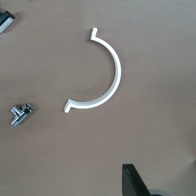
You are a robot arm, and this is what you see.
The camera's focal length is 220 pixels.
> How far from the camera would you say the white curved strip at (118,71) is? A rough figure will do.
49 cm
> distance camera point (159,100)
A rough figure will do.
54 cm
> Could you figure out which of point (56,159) and point (152,6) is farther away?
point (56,159)
> Would you say point (43,101) or point (166,150) is farther from the camera?
point (166,150)
